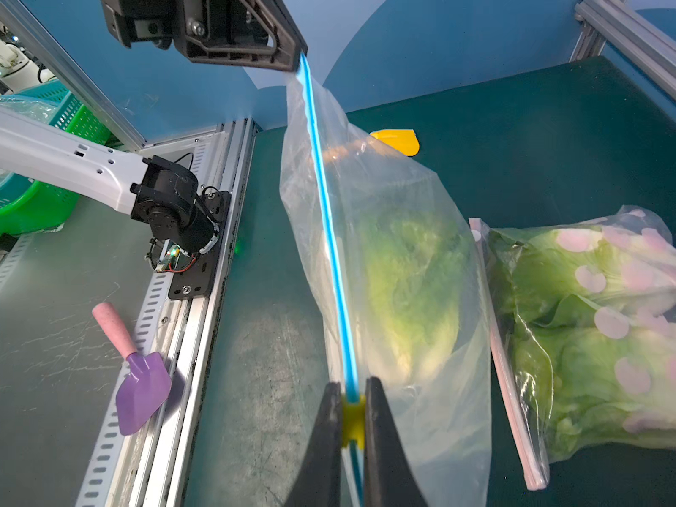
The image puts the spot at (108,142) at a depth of 29.5 in.
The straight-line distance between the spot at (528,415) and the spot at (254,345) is 12.7 in.
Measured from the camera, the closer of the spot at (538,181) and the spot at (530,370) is the spot at (530,370).
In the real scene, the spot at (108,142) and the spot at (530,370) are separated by 39.4 in, point to point.
